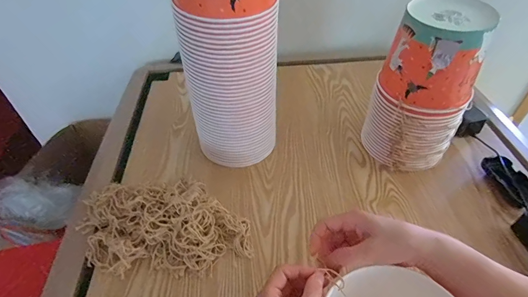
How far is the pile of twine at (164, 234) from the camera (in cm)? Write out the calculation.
Edges: (76, 229), (249, 220)
Actual size ≈ 28.3 cm
Size in the image = √((249 - 76)² + (229 - 220)²) = 173 px
Focal length ≈ 320 px
Distance = focal length · actual size / size in the image = 320 · 28.3 / 173 = 52.3 cm
